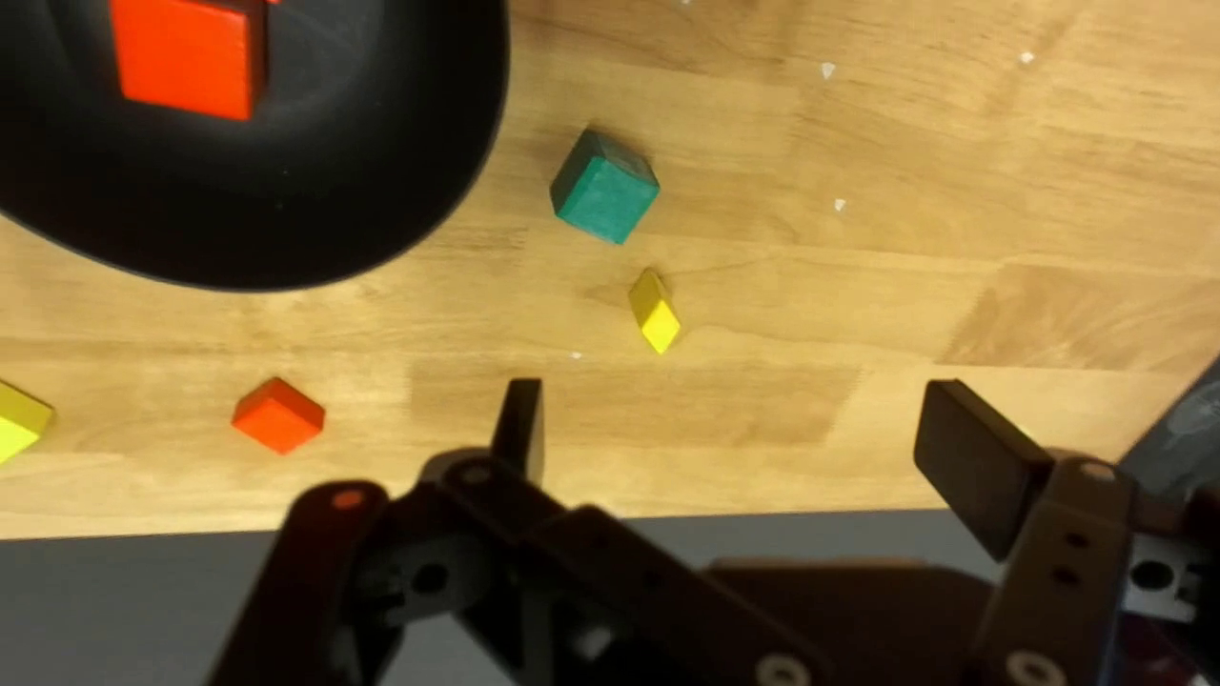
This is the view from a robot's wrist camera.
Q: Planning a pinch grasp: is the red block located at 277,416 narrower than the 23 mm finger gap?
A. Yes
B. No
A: B. No
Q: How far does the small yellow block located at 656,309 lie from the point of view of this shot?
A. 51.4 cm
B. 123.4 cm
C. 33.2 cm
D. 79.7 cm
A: C. 33.2 cm
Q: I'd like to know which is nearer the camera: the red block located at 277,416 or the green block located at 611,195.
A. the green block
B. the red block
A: A. the green block
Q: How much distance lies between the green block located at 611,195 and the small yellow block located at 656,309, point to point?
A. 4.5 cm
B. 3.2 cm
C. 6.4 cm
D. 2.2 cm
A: C. 6.4 cm
